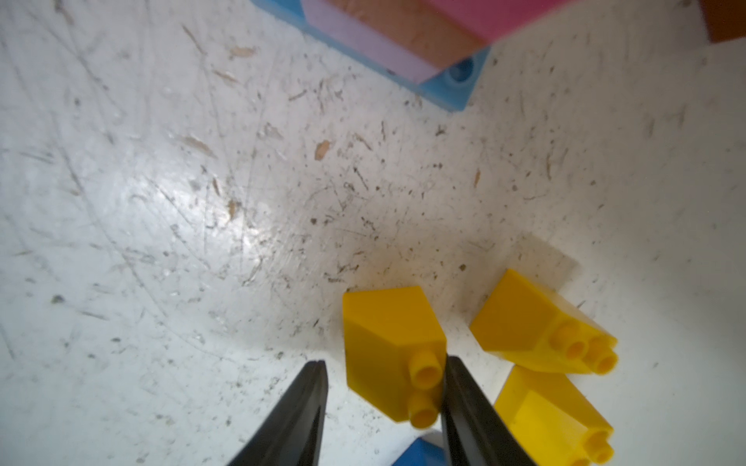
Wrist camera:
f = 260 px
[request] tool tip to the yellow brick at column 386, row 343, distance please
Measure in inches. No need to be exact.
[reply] 1 inch.
